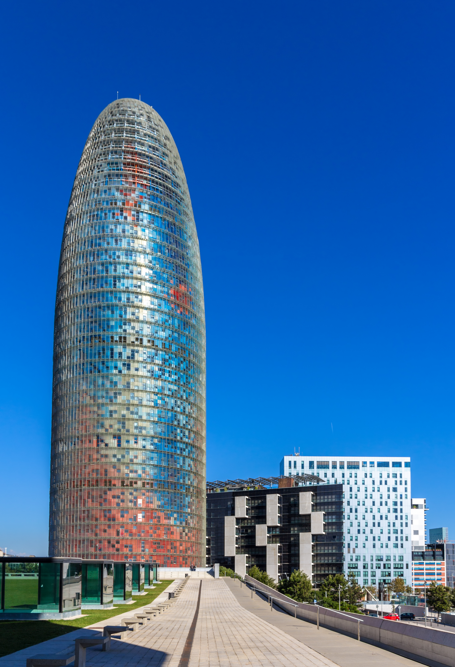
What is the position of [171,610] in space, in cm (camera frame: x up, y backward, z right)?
(-1968, -4691, -399)

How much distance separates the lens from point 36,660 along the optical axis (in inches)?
676

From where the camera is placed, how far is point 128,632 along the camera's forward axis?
93.5 ft

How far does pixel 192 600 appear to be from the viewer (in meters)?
63.5

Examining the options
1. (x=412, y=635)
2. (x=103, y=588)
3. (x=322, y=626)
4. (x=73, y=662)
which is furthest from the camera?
(x=103, y=588)

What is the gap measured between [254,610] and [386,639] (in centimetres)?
2635

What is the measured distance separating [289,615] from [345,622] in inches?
622

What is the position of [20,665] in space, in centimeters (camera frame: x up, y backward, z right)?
(-1036, -2058, -646)

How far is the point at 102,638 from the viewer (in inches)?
888

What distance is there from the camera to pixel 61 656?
18.1 m

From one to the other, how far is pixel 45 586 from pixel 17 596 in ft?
4.99

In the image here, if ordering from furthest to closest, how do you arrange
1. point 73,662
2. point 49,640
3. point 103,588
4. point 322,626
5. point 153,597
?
point 153,597, point 103,588, point 322,626, point 49,640, point 73,662

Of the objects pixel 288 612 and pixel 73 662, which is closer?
pixel 73 662

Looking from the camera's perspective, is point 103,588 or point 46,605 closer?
point 46,605

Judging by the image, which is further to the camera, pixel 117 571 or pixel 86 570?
pixel 117 571

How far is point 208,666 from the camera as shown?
20594 mm

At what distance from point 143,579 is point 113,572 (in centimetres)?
2730

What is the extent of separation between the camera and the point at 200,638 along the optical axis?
94.4 ft

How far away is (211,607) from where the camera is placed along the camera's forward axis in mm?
53406

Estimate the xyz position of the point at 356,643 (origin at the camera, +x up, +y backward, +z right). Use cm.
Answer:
(-1236, -2630, 515)

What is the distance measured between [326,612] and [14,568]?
17.0 metres

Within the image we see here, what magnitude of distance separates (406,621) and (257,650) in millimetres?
63363

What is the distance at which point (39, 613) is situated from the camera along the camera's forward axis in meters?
35.7
